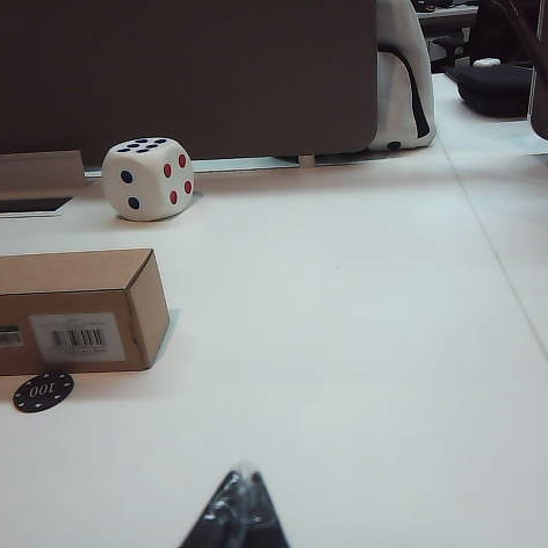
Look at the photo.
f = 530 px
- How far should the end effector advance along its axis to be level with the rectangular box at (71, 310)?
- about 22.4cm
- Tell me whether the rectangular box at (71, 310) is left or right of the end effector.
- left
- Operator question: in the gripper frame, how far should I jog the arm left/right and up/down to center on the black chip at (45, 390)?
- left 16.5cm; down 18.1cm
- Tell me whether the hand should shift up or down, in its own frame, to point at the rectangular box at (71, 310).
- down
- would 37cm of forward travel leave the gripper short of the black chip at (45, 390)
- no
